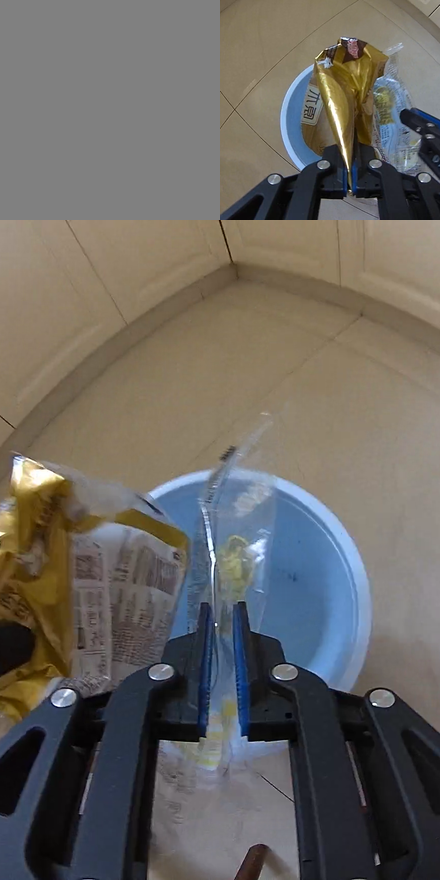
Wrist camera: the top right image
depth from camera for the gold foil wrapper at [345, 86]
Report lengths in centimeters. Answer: 10.3
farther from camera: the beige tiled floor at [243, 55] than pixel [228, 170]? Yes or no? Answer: yes
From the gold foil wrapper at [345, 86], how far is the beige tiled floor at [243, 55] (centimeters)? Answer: 56.4
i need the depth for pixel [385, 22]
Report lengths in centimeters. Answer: 65.0
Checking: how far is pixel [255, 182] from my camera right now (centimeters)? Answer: 43.4
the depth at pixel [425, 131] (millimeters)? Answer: 108
